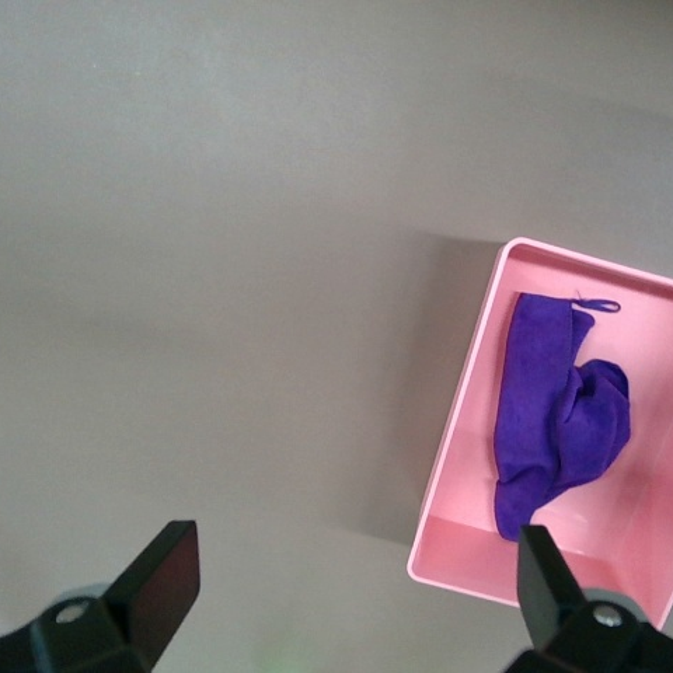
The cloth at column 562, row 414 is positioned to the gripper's right.
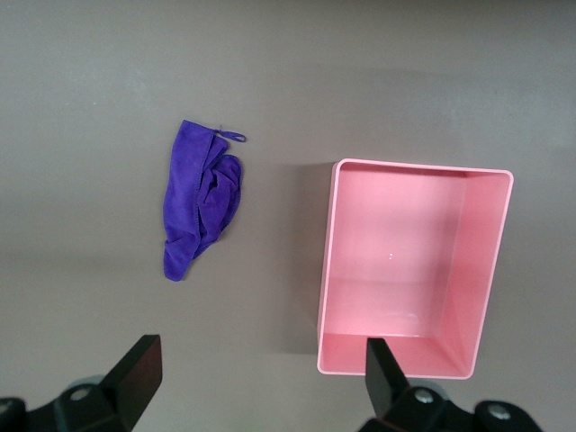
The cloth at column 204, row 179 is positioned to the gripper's left.
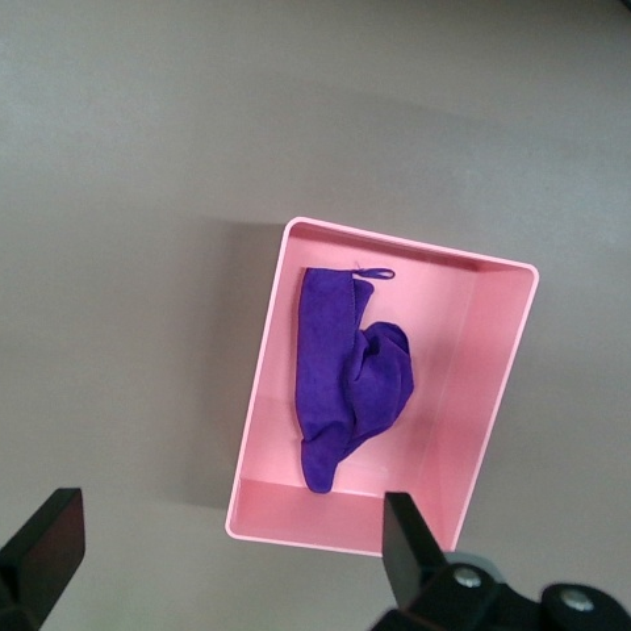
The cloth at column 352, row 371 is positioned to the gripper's right.
